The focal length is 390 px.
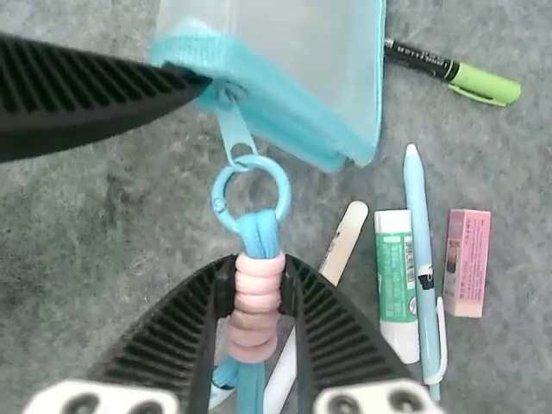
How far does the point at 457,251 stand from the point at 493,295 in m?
0.039

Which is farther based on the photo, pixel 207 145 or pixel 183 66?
pixel 207 145

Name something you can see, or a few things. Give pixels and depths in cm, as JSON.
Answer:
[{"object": "green-capped marker", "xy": [453, 72], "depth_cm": 23.1}, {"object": "light blue pen", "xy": [423, 268], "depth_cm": 21.9}, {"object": "pink eraser", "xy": [467, 263], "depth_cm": 22.0}, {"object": "green-and-white glue stick", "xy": [397, 276], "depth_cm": 21.1}, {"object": "white flat stick", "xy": [341, 242], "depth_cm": 21.9}, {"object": "pink-beaded blue strap", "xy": [256, 297], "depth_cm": 12.3}]

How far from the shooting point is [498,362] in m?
0.230

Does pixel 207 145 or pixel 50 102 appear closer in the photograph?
pixel 50 102

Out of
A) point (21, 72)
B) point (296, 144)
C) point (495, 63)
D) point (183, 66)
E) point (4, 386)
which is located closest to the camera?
point (21, 72)

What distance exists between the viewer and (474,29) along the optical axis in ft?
0.794

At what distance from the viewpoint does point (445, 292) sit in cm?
22.7

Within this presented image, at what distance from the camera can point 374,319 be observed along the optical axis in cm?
22.4

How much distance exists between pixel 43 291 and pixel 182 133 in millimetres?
112

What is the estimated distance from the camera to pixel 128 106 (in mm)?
96

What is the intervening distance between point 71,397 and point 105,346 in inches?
6.04

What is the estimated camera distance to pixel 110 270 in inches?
8.26

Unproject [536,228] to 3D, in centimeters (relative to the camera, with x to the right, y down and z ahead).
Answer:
(15.4, 1.3, 23.8)

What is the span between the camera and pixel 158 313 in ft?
0.324

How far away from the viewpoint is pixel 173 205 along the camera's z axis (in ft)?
0.705

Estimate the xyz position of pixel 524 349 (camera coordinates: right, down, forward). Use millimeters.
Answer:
(144, 85, 232)

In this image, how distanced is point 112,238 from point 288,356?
11.5 cm
